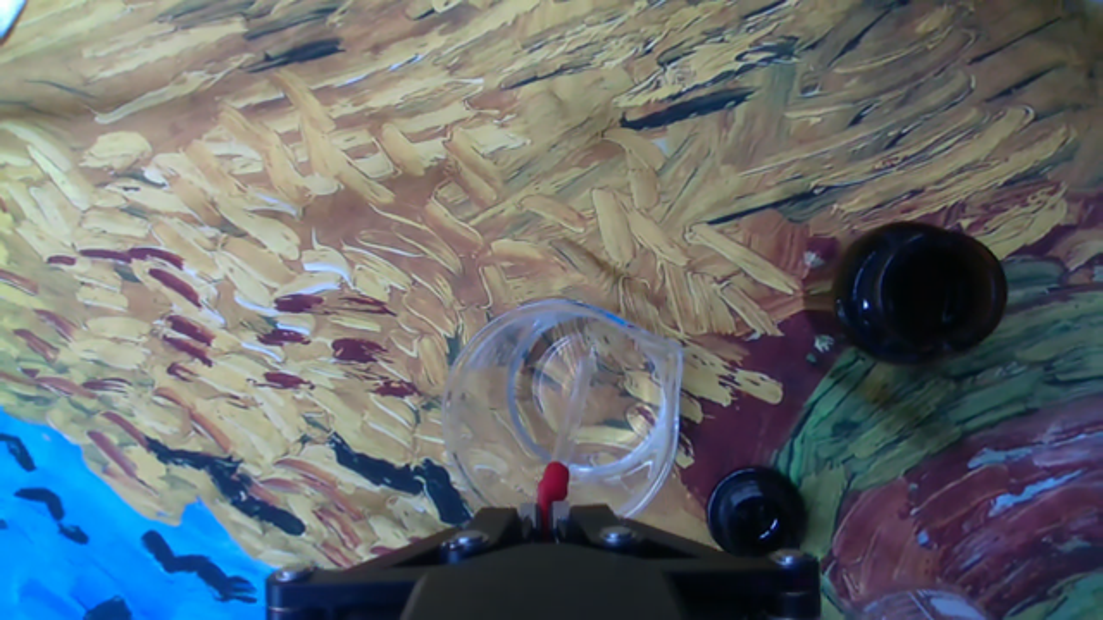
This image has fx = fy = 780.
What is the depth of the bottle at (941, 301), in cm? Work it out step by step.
True span ≈ 5.8 cm
Endpoints: (837, 275), (1002, 317)
Span in the image = √((1002 − 837)² + (317 − 275)²) = 170 px
Depth = focal length × true span ÷ span in the image = 780 × 5.8 ÷ 170 = 26.6 cm
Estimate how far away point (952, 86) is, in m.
0.360
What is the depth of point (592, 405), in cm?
38.0
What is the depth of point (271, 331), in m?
0.403
